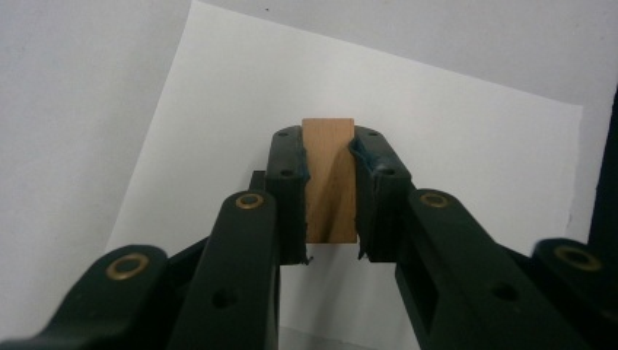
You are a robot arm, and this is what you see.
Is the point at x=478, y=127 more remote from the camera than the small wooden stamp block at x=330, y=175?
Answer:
Yes
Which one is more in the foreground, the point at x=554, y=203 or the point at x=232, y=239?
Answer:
point at x=232, y=239
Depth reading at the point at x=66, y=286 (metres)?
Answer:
0.103
